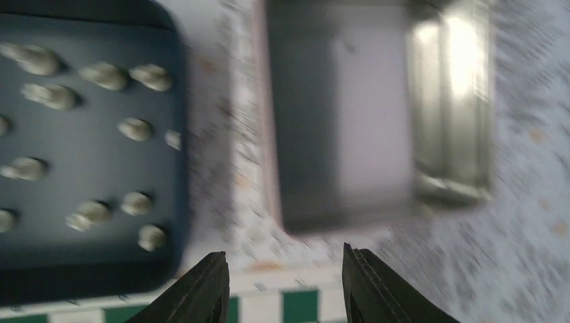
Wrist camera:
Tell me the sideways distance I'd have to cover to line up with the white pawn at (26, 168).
Estimate: 188 mm left.

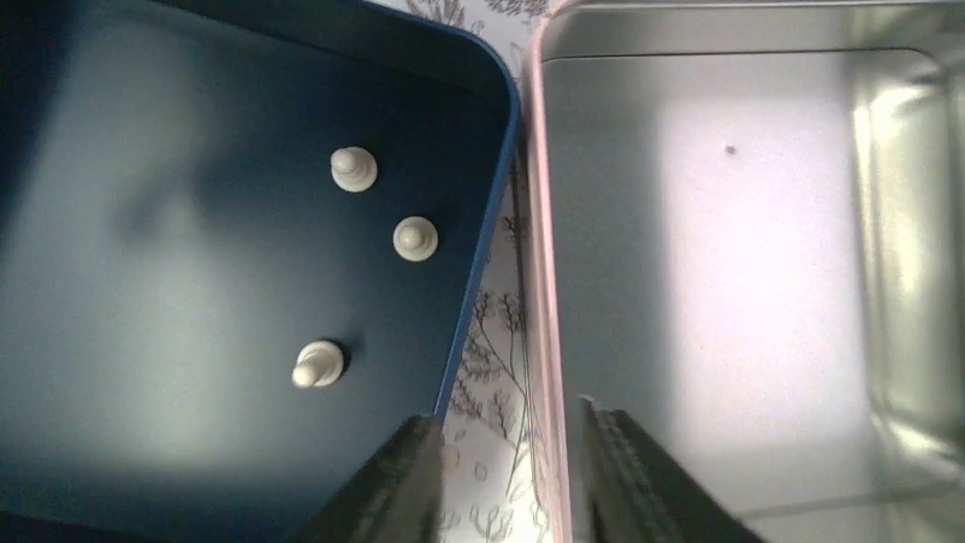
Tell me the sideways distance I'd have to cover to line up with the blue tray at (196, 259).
Estimate: 116 mm left.

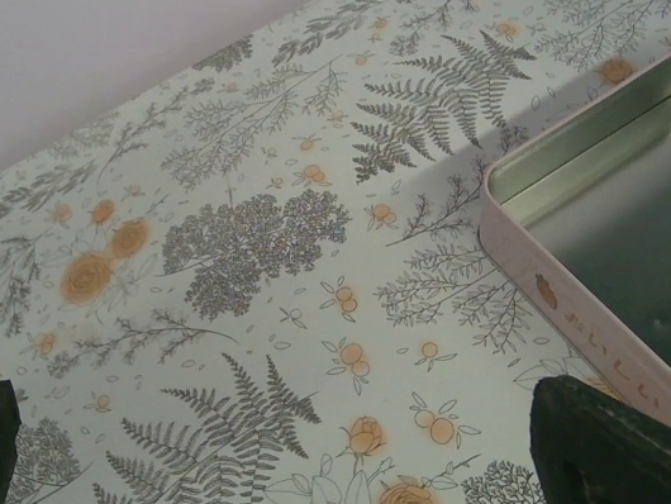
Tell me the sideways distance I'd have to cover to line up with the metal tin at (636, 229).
Estimate: 205 mm right.

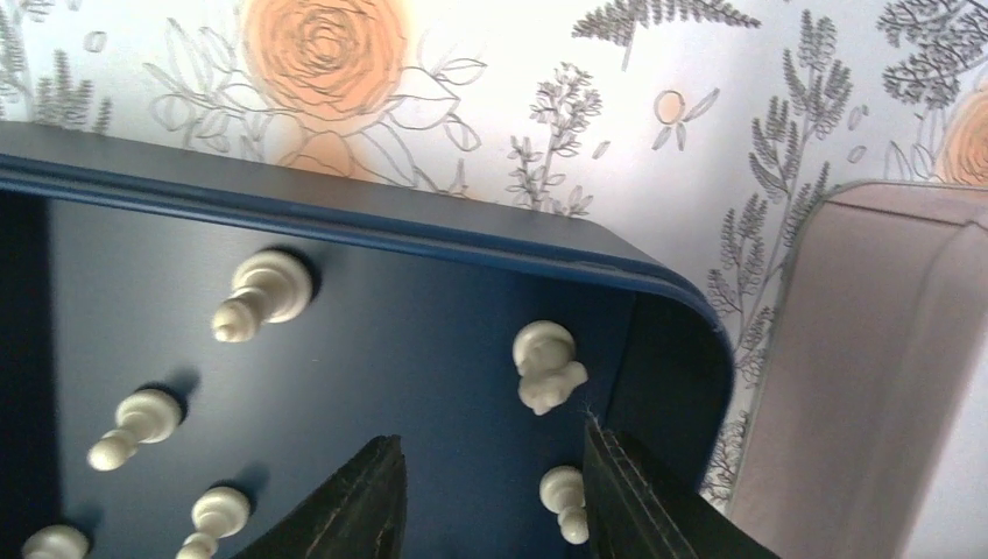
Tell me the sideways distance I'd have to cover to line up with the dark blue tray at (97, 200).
Estimate: 62 mm left.

